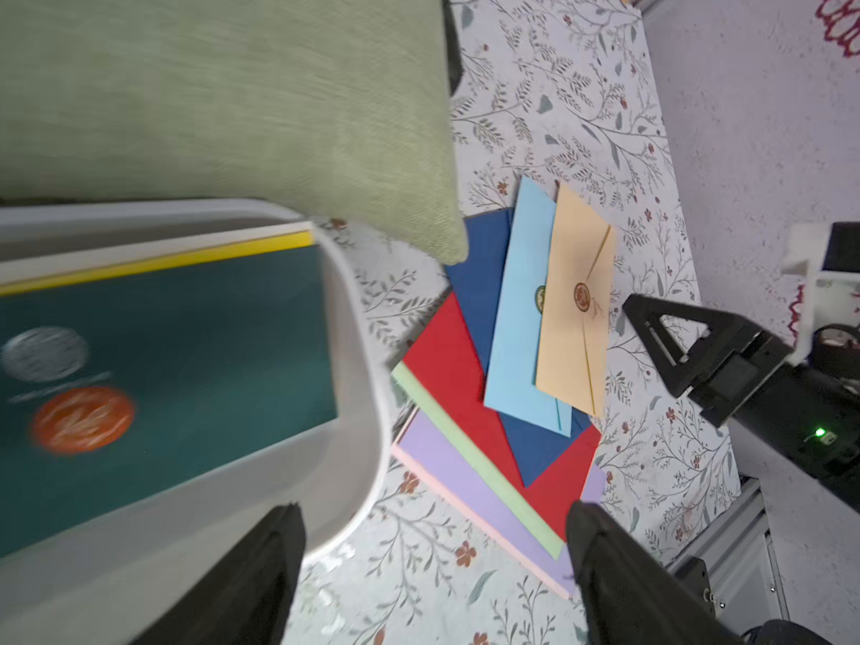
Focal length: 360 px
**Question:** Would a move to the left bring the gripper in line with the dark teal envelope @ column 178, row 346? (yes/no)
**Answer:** Yes

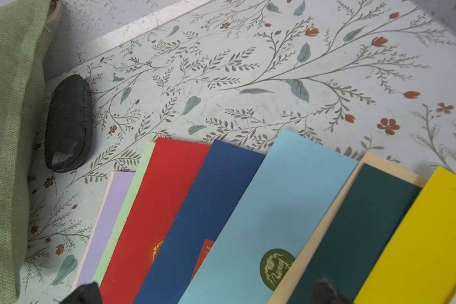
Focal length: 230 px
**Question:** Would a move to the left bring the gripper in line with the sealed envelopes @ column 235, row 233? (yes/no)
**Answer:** No

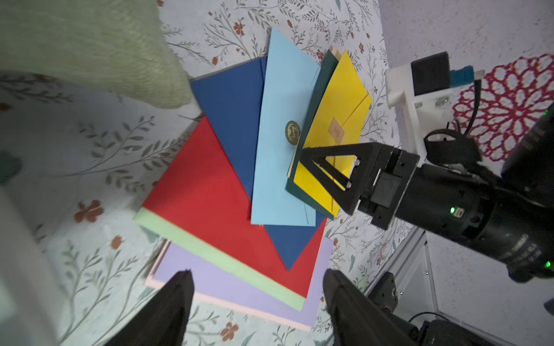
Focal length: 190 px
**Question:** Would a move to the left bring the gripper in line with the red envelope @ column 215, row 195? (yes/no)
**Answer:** Yes

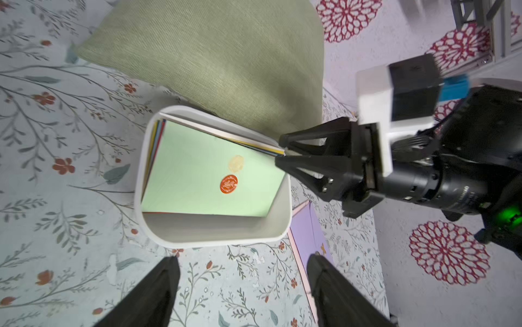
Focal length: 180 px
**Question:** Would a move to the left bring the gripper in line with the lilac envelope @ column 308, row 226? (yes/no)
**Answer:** No

